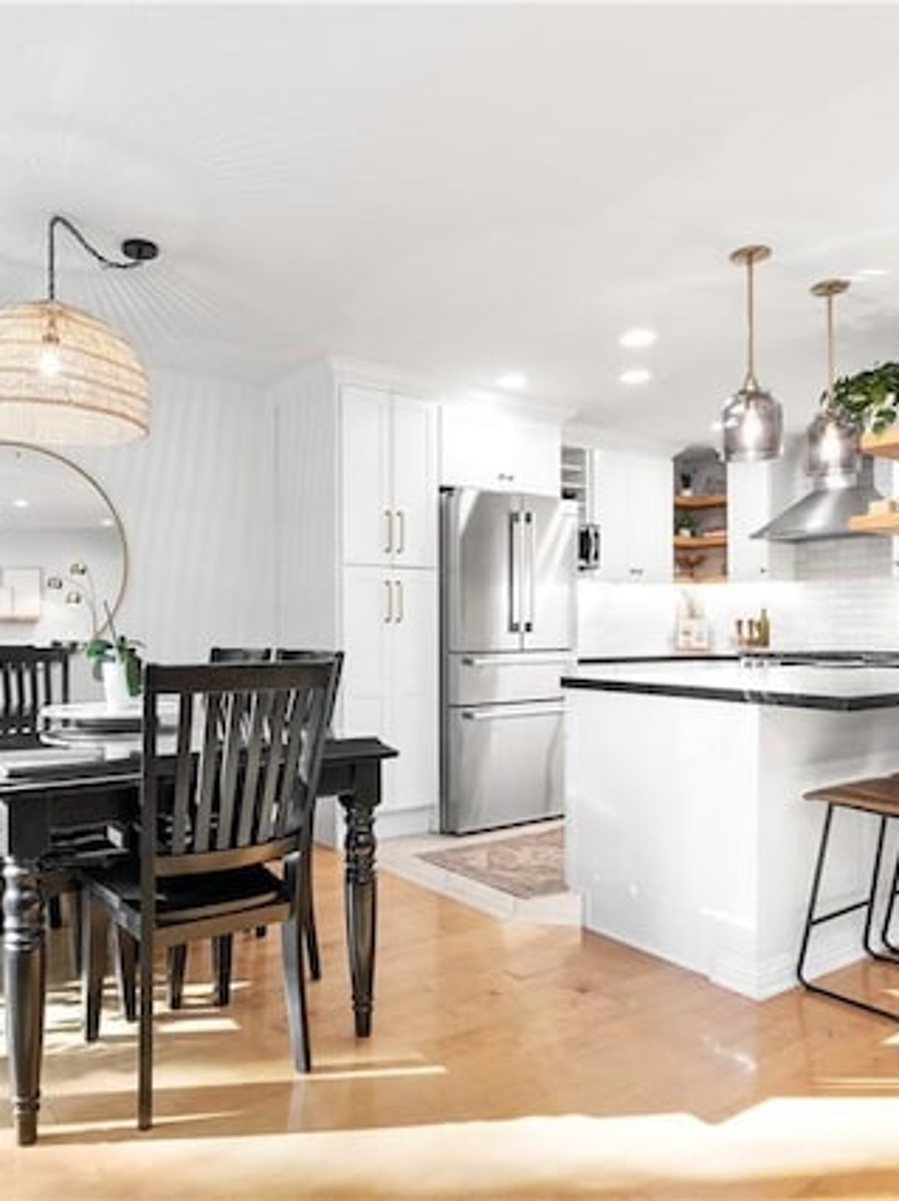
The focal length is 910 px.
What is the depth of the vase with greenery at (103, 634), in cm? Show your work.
Opposite edges: (74, 563), (132, 699)
Physical size ≈ 43.1 cm
Size in pixels = √((132 − 74)² + (699 − 563)²) = 148 px
Distance from the camera = focal length × physical size ÷ size in pixels = 910 × 43.1 ÷ 148 = 265.0 cm
